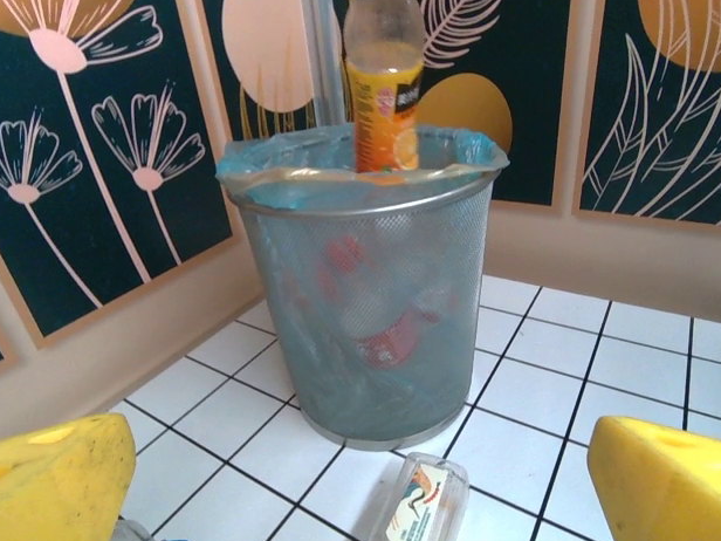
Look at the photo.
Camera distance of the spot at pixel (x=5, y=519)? About 2.4in.
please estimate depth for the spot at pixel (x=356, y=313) That's 16.3in.
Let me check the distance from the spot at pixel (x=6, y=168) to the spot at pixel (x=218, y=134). Best guess: 11.3in.
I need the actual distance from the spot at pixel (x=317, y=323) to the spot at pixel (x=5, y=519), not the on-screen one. Around 14.7in.
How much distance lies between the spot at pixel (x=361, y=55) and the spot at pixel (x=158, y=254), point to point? Somewhere around 17.4in.
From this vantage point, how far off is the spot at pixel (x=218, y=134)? It's roughly 27.4in from the lens.
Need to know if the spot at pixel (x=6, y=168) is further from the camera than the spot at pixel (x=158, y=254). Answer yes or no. no
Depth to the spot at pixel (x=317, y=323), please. Somewhere near 17.1in.
